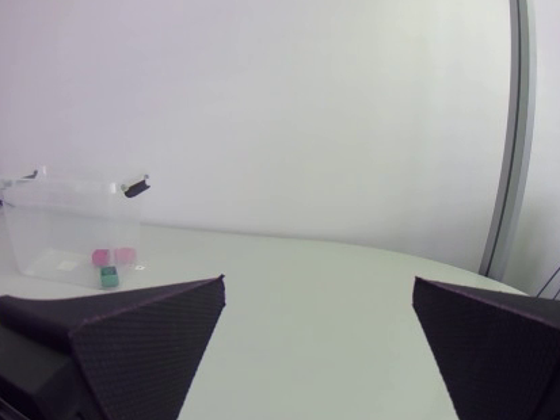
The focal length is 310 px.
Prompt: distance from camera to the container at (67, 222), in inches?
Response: 15.9 inches

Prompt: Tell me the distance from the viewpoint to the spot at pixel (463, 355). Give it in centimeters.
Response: 6.3 centimeters

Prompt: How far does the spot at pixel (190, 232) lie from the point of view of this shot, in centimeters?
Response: 77.2 centimeters

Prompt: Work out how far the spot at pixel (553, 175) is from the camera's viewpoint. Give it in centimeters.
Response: 80.9 centimeters

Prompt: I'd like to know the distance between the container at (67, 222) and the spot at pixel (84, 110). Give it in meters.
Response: 0.518 meters

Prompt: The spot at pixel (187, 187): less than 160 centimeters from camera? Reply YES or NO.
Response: YES

